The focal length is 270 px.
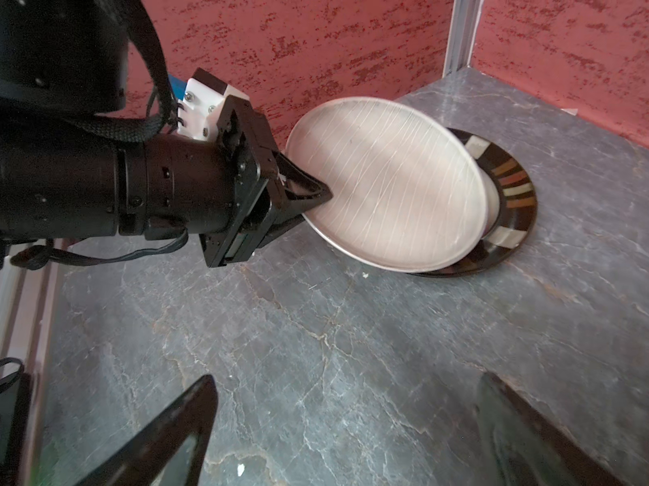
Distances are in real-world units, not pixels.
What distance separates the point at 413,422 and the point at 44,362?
0.359 m

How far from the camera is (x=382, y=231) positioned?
24.9cm

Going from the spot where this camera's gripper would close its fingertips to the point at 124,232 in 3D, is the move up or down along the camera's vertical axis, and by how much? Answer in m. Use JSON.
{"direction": "up", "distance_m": 0.053}

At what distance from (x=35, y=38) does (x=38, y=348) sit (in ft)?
1.097

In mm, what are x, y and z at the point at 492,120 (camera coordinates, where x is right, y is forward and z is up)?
(257, 397, 176)

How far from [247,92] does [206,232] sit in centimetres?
31.4

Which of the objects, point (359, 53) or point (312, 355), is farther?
point (359, 53)

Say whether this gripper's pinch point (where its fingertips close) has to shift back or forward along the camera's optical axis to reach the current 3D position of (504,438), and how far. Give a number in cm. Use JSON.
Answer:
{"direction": "back", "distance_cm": 1.9}

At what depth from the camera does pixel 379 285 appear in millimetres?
279

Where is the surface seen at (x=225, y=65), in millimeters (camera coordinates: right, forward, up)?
(-134, 380, 229)

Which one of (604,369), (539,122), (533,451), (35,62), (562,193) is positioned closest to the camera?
(533,451)

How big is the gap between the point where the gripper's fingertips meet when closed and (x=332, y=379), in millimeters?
155

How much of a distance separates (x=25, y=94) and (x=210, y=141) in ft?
0.321

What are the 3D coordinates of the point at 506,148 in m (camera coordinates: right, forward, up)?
(0.251, 0.358, 0.122)

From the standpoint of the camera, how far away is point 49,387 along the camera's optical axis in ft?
0.924

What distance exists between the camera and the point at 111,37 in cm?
11.1

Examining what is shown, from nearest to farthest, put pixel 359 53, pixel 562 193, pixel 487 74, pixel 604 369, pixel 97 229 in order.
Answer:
pixel 97 229 < pixel 604 369 < pixel 562 193 < pixel 359 53 < pixel 487 74

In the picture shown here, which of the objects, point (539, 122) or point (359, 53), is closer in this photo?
point (539, 122)

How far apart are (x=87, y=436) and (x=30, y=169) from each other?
0.241m

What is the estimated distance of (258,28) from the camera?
368 mm

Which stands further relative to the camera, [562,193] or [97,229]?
[562,193]

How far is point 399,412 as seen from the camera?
215mm

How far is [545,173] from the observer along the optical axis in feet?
1.059

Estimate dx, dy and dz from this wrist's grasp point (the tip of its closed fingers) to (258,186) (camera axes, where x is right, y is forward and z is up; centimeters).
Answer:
(-4.3, 6.5, 7.9)

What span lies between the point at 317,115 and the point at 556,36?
396 mm

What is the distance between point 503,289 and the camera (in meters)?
0.254

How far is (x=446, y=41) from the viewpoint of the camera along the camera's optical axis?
1.673 feet
